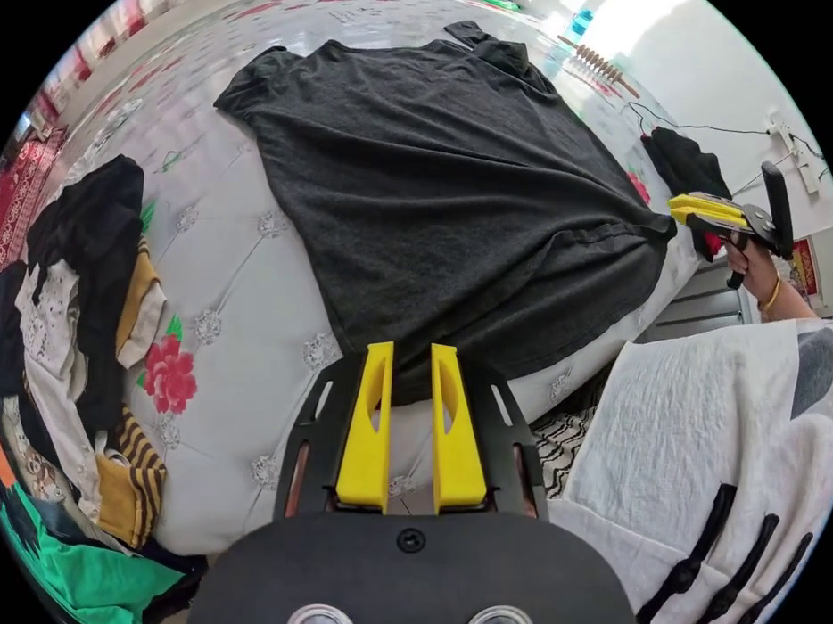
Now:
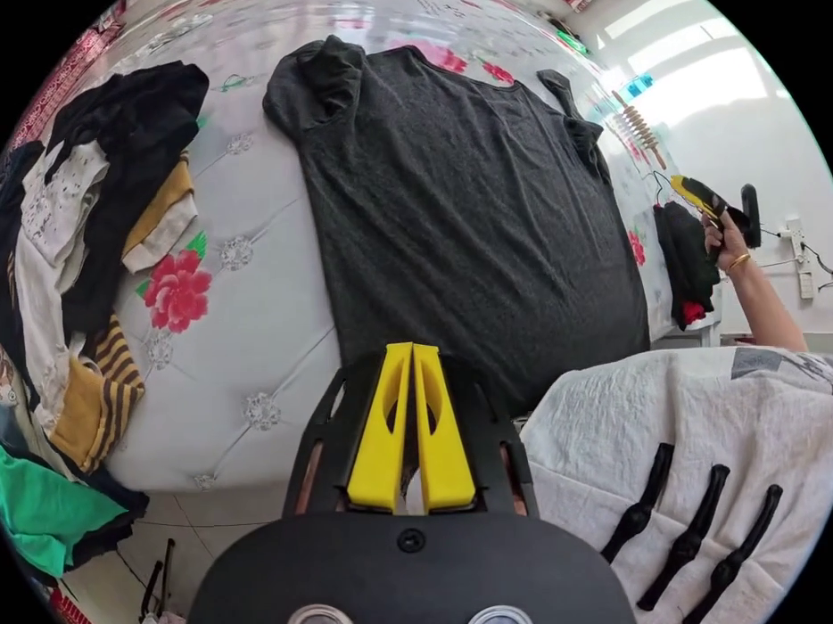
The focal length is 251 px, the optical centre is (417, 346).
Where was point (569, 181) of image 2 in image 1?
[542, 137]
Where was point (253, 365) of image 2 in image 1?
[249, 430]
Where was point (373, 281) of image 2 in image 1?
[341, 317]
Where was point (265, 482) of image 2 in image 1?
hidden
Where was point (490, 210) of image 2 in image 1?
[457, 196]
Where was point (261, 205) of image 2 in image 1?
[219, 272]
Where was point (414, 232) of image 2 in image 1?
[374, 249]
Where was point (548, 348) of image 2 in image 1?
[567, 333]
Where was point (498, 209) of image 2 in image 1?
[466, 191]
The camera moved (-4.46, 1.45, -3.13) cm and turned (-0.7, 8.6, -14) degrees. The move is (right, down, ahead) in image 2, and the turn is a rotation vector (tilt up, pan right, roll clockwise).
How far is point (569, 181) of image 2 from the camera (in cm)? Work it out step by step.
In image 1: (542, 137)
Lens distortion: too large to triangulate
Depth by eye ≈ 32.7 cm
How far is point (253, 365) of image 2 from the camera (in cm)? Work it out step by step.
In image 1: (249, 430)
Lens distortion: too large to triangulate
Depth by eye ≈ 19.2 cm
